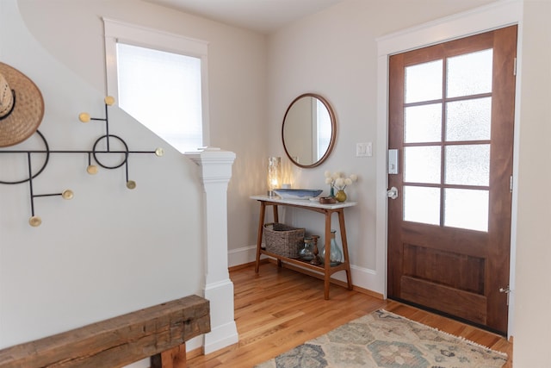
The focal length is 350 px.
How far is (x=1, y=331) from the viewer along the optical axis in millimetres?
1405

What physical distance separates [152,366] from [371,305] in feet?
5.48

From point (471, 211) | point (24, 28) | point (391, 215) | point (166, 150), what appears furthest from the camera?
point (391, 215)

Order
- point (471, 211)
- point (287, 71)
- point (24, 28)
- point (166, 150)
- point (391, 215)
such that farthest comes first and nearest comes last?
point (287, 71)
point (391, 215)
point (471, 211)
point (166, 150)
point (24, 28)

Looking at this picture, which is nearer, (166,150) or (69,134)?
(69,134)

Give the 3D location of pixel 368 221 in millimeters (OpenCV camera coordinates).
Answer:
(790, 324, 2984)

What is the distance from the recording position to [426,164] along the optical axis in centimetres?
259

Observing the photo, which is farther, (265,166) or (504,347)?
(265,166)

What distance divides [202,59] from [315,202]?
1784mm

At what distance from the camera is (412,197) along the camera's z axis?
2.69 metres

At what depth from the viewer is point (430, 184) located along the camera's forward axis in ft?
8.42

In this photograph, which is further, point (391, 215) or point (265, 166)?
point (265, 166)

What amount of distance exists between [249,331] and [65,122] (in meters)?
1.65

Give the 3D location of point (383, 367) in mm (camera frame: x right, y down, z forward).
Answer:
(588, 998, 1902)

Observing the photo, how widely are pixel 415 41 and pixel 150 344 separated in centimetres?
260

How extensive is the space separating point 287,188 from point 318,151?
0.52 meters

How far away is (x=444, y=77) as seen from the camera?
2451 millimetres

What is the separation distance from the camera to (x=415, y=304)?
269cm

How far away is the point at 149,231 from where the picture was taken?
1.81 metres

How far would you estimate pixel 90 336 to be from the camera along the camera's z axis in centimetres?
151

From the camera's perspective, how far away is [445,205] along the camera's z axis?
2.50 m

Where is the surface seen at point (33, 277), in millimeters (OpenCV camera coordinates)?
(-1023, 396, 1475)

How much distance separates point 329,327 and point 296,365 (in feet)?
1.73
